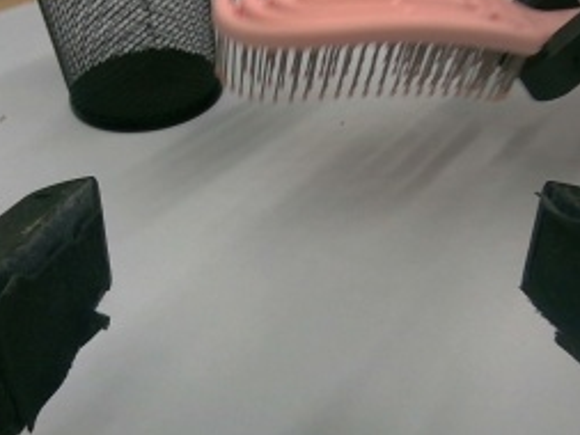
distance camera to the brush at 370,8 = 6.8 inches
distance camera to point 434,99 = 10.6 inches
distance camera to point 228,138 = 9.6 inches
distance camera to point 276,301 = 6.8 inches
